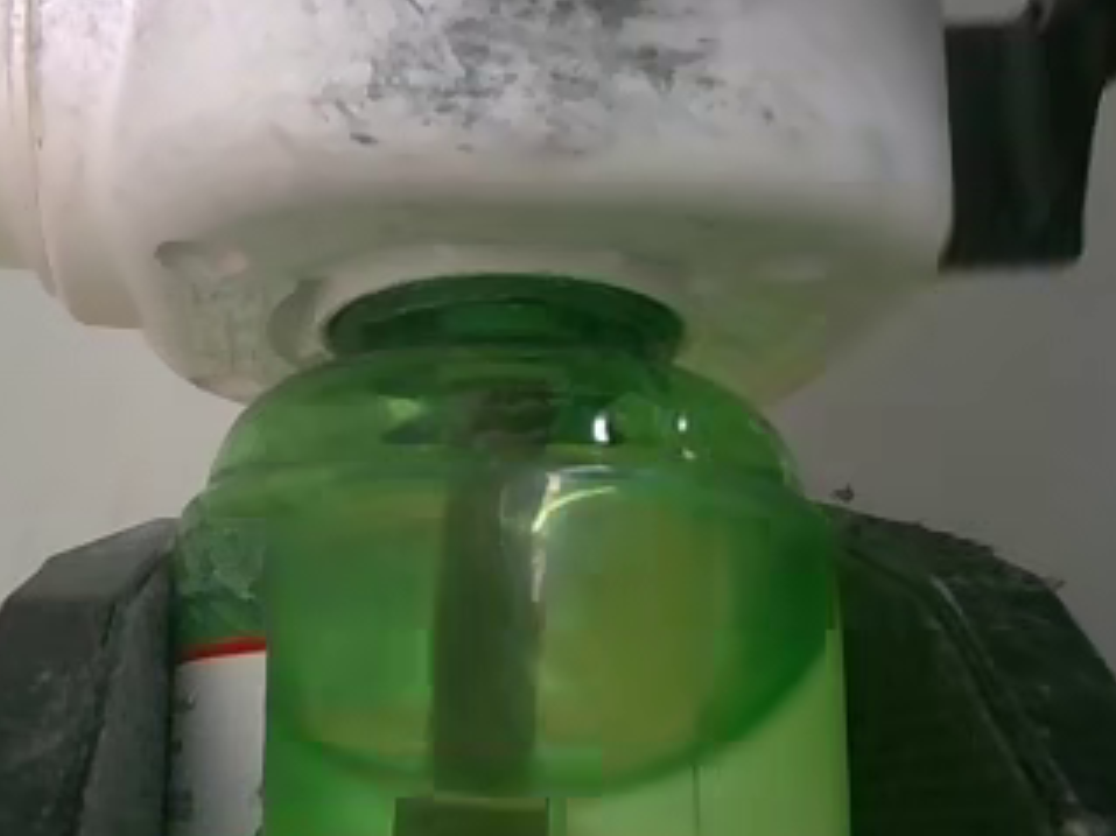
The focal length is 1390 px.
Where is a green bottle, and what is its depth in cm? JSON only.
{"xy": [512, 680], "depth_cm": 7.2}
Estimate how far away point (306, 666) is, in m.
0.08
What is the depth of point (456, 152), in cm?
6.5
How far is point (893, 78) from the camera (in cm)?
7.0
